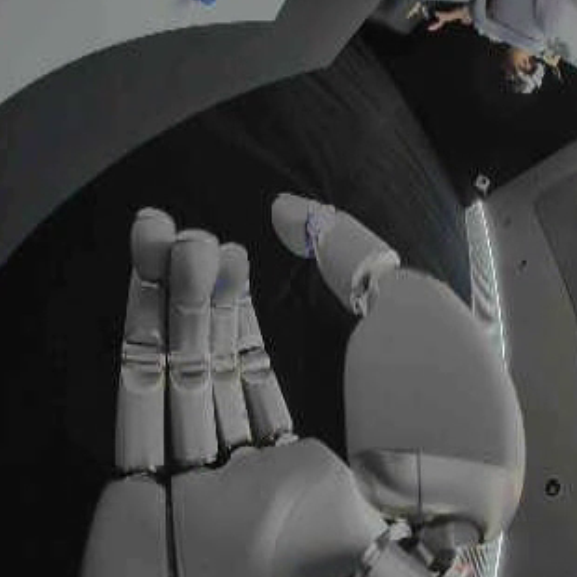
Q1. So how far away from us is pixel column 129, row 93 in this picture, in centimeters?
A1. ~19.1 centimeters

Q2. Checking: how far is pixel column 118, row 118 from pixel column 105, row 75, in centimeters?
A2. ~5.7 centimeters

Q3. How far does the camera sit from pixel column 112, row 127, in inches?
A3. ~8.0 inches

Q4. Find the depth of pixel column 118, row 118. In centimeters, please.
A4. ~20.1 centimeters

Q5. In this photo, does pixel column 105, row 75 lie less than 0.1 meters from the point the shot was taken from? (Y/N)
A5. N

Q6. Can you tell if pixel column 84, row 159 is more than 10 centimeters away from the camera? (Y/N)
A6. Y

